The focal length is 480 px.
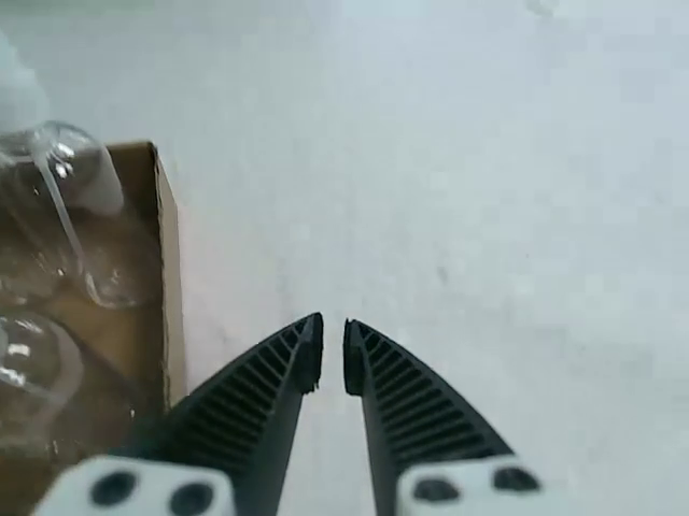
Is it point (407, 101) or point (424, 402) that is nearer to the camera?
point (424, 402)

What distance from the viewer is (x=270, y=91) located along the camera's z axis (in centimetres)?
34.5

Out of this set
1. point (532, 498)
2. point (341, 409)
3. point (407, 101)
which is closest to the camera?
point (532, 498)

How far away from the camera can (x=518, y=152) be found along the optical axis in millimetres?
343

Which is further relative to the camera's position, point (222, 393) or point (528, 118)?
point (528, 118)

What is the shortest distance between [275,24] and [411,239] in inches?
8.11

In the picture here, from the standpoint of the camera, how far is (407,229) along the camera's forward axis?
0.308m

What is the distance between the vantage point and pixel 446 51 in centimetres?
38.2

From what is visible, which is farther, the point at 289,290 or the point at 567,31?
the point at 567,31

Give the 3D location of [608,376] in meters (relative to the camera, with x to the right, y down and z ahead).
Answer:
(0.143, 0.067, 0.275)

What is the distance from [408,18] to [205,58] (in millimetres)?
166

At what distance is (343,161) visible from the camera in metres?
0.326

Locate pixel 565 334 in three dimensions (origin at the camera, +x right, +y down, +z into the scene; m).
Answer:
(0.123, 0.045, 0.285)

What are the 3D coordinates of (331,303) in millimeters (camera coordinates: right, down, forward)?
(-14, 26, 281)

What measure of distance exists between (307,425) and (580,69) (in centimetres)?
33.9

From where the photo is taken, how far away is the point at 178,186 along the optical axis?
30.6cm

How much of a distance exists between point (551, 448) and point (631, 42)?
34.3 centimetres

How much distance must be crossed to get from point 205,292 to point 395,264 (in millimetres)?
113

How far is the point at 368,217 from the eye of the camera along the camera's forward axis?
30.9 cm

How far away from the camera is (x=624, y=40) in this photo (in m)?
0.406

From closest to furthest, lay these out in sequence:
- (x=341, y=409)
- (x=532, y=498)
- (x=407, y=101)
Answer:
(x=532, y=498) < (x=341, y=409) < (x=407, y=101)

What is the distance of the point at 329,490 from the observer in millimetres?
237

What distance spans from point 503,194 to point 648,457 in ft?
0.567
